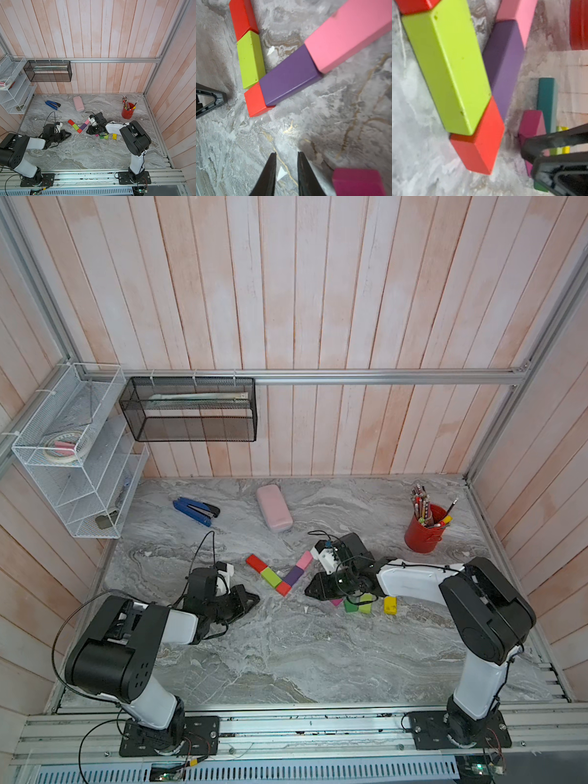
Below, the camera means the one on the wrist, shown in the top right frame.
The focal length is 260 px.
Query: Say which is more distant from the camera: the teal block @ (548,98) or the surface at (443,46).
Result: the teal block @ (548,98)
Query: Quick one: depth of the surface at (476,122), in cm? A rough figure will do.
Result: approximately 13 cm
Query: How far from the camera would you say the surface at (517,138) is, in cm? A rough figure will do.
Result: approximately 24 cm
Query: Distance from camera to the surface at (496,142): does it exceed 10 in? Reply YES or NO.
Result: NO
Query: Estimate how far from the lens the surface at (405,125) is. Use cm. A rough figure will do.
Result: approximately 10 cm
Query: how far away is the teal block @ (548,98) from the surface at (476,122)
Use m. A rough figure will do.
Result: approximately 0.18 m
